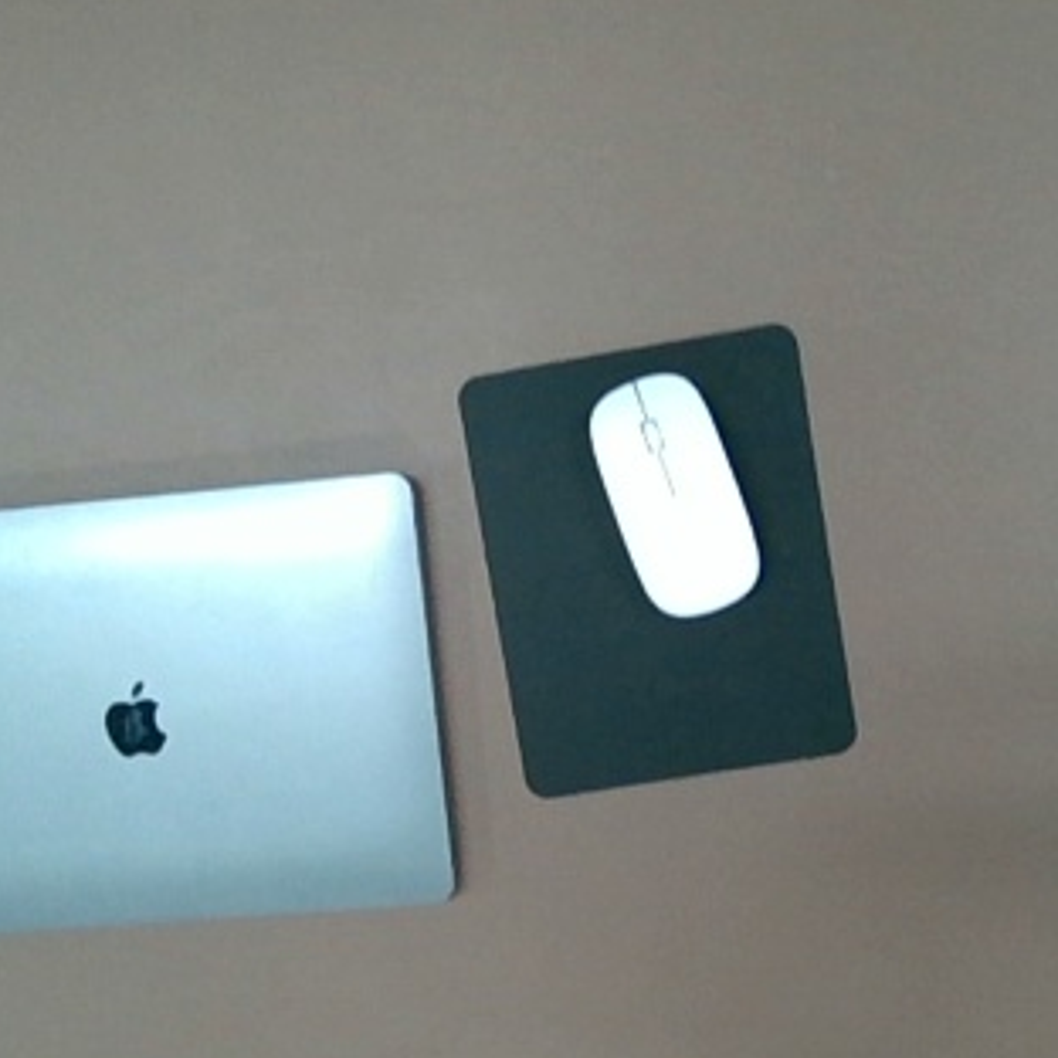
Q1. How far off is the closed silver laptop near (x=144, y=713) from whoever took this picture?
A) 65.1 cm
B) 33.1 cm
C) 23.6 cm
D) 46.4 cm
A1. A)

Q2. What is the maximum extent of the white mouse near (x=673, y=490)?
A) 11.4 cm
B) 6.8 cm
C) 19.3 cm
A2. A)

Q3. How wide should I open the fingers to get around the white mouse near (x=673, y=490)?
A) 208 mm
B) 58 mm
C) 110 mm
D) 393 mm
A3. B)

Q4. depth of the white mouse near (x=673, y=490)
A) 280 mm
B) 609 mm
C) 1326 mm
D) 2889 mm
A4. B)

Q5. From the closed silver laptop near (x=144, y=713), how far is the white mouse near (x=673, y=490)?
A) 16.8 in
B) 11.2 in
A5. B)

